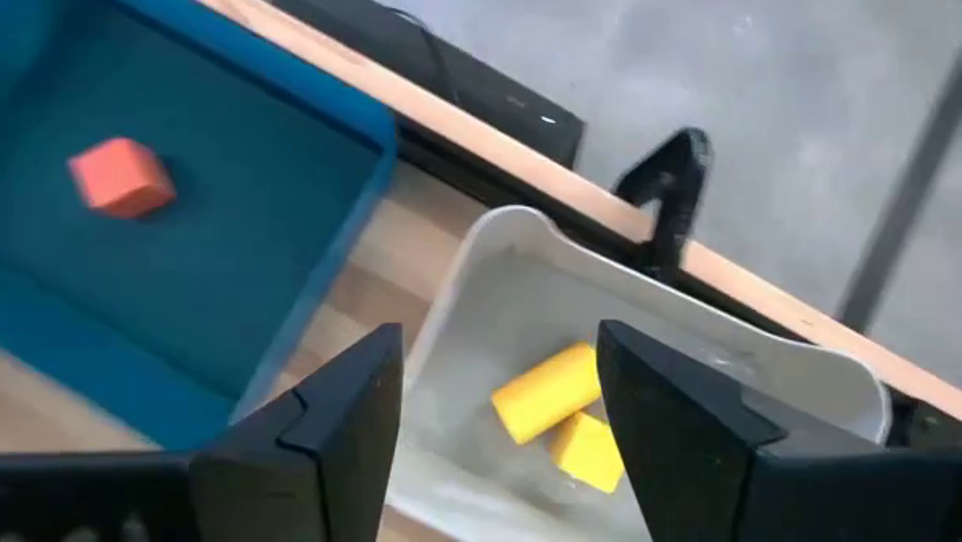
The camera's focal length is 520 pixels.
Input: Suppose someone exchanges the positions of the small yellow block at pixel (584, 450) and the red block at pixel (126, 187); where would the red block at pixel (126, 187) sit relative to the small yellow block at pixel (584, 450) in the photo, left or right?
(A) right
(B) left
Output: A
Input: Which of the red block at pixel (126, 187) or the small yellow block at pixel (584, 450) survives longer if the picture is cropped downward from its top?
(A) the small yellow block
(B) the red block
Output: A
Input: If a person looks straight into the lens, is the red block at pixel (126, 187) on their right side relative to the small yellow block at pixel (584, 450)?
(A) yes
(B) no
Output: A
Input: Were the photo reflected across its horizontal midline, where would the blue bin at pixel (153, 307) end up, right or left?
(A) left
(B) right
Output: A
